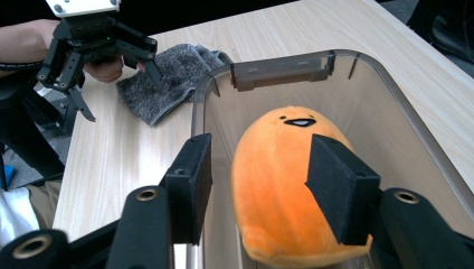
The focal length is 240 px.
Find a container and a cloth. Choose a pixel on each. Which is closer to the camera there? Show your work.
Container: pixel (337, 82), depth ≈ 24.2 cm
Cloth: pixel (185, 62), depth ≈ 37.8 cm
Depths: 24.2 < 37.8
Answer: container
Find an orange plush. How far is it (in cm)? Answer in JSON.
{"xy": [288, 240], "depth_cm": 16.4}
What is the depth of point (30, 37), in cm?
34.7
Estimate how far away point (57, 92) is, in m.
1.488
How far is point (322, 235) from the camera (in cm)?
16.1
